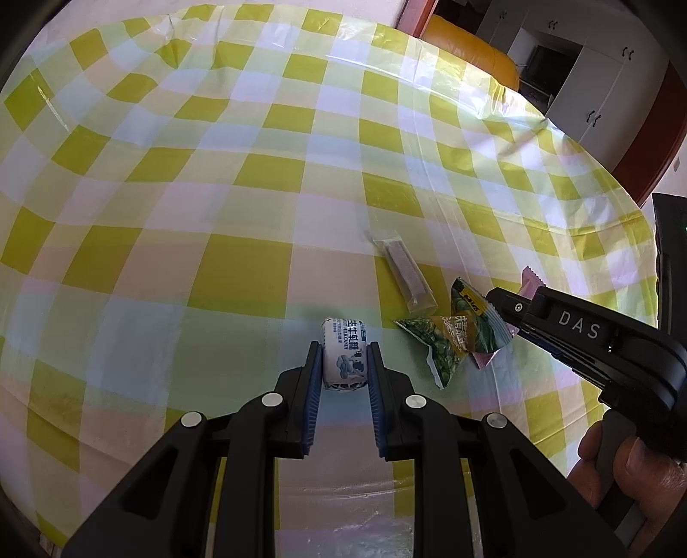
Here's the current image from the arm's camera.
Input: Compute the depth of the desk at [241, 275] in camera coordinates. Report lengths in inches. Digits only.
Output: 5.9
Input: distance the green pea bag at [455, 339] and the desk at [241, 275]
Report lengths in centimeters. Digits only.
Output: 13.0
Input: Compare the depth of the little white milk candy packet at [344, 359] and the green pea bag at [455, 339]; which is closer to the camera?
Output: little white milk candy packet
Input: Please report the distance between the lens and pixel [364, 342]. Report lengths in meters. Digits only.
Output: 0.122
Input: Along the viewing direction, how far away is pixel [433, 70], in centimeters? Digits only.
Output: 31.3
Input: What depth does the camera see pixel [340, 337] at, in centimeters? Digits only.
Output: 12.1
